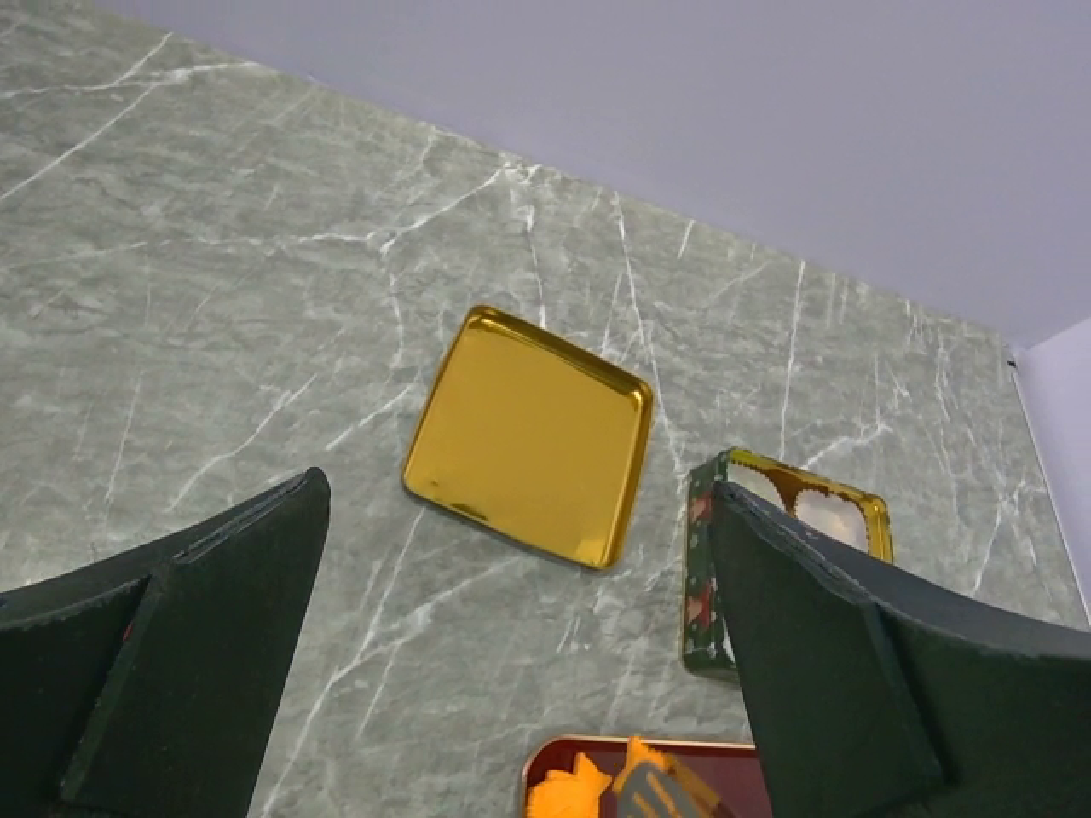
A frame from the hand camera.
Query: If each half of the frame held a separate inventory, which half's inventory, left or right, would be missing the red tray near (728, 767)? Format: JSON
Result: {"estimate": "left"}
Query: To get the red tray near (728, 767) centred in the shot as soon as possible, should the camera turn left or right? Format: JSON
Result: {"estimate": "right"}
